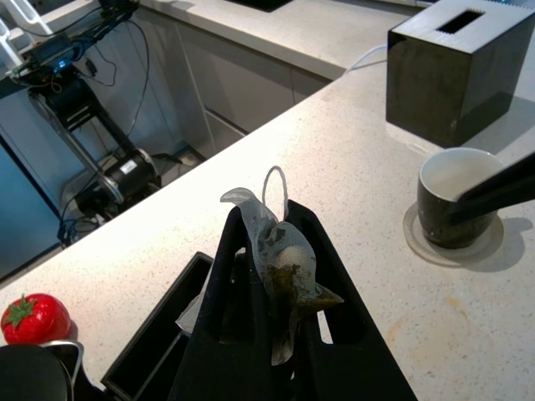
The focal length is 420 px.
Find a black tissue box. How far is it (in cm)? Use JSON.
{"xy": [456, 67], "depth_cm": 51.4}
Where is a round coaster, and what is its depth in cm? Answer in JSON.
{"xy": [417, 248], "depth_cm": 51.2}
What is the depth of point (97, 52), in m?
1.501
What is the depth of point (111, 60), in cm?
154.8
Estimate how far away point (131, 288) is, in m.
0.576
